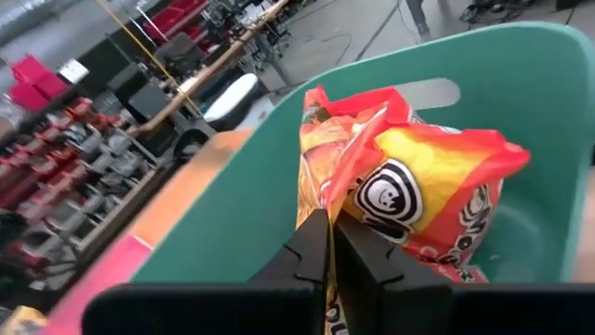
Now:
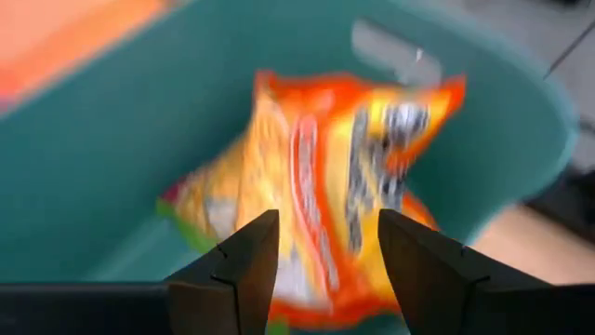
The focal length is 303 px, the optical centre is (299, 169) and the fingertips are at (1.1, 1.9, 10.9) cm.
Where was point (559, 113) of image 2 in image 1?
[562, 31]
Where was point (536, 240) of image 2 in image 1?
out of view
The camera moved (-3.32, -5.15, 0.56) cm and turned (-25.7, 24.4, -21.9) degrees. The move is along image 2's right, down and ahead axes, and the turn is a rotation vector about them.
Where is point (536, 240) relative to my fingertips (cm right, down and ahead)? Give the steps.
Same point in image 1: out of view, so can't triangulate
Estimated depth: about 22.2 cm
Right of the camera: about 17.7 cm
Down from the camera: about 5.3 cm
Offset = (right, down, depth) - fingertips = (17.7, 5.3, 22.2) - (1.1, 1.9, 10.9) = (16.6, 3.4, 11.3) cm
Between the fingers? no
